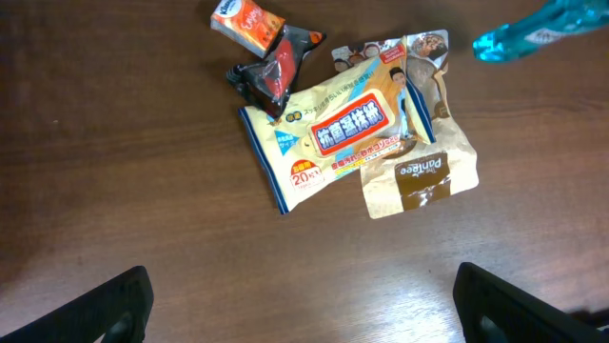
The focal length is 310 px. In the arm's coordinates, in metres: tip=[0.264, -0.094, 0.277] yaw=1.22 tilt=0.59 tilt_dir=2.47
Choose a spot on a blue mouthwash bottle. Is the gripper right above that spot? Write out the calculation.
Blue mouthwash bottle: pixel (567, 17)
Spot straight below the gripper: (255, 222)
Gap right in the image: about 0.300 m
Gap up in the image: about 0.211 m
Image right, in the arm's axes = (cos(yaw), sin(yaw)) = (cos(1.22), sin(1.22)) = (0.344, 0.939)
Image up, in the arm's axes = (-sin(yaw), cos(yaw)) = (-0.939, 0.344)
Move = gap right * image right + gap up * image up = 0.300 * (0.344, 0.939) + 0.211 * (-0.939, 0.344) = (-0.095, 0.354) m
Target = tip + move = (0.264, -0.094) + (-0.095, 0.354) = (0.169, 0.260) m
Distance to move = sqrt((-0.095)^2 + 0.354^2) = 0.367 m
Lined up (within 0.02 m)? 0.367 >= 0.02, so no
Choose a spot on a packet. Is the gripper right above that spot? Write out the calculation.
Packet: pixel (250, 25)
Spot straight below the gripper: (255, 222)
Gap right in the image: about -0.012 m
Gap up in the image: about 0.229 m
Image right, in the arm's axes = (cos(yaw), sin(yaw)) = (cos(1.22), sin(1.22)) = (0.344, 0.939)
Image up, in the arm's axes = (-sin(yaw), cos(yaw)) = (-0.939, 0.344)
Move = gap right * image right + gap up * image up = -0.012 * (0.344, 0.939) + 0.229 * (-0.939, 0.344) = (-0.219, 0.068) m
Target = tip + move = (0.264, -0.094) + (-0.219, 0.068) = (0.045, -0.026) m
Distance to move = sqrt((-0.219)^2 + 0.068^2) = 0.229 m
Lined up (within 0.02 m)? 0.229 >= 0.02, so no
